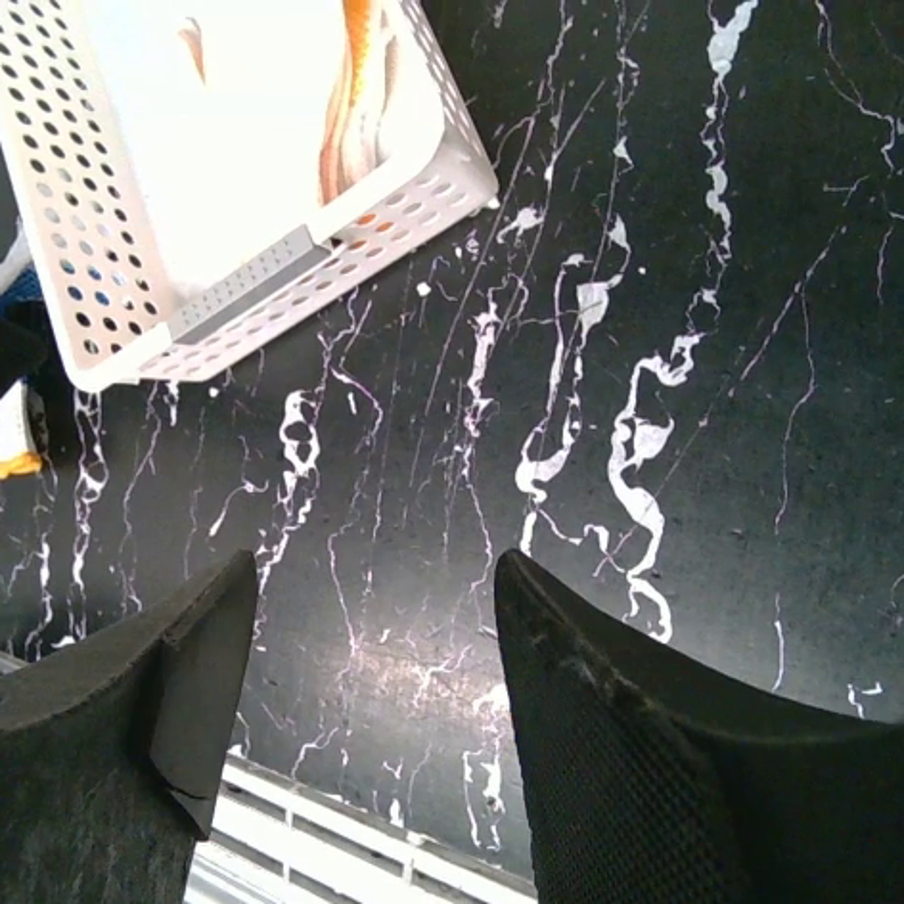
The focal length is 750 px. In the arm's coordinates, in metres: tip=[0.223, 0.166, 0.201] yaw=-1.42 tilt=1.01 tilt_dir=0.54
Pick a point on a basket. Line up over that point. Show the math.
Basket: pixel (52, 56)
Spot straight below the gripper: (614, 530)
Error right in the image ≈ -0.302 m
Error up in the image ≈ 0.263 m
Image right, in the arm's axes = (cos(yaw), sin(yaw)) = (cos(-1.42), sin(-1.42)) = (0.150, -0.989)
Image up, in the arm's axes = (-sin(yaw), cos(yaw)) = (0.989, 0.150)
Move = error right × image right + error up × image up = -0.302 × (0.150, -0.989) + 0.263 × (0.989, 0.150) = (0.215, 0.338) m
Goal = tip + move = (0.223, 0.166) + (0.215, 0.338) = (0.438, 0.504) m
Length of the move = √(0.215² + 0.338²) = 0.401 m
Lined up before moving (within 0.02 m)? 0.401 ≥ 0.02, so no
